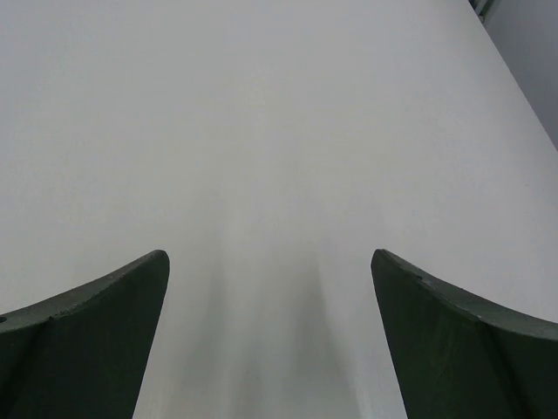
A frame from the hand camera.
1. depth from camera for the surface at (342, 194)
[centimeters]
25.7 centimeters.
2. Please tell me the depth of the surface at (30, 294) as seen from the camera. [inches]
7.9 inches.
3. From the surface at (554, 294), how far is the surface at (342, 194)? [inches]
6.2 inches.
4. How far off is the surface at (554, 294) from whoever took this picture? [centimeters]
22.7 centimeters.
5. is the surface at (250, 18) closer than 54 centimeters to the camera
Yes.
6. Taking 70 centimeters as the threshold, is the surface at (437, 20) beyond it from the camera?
No.
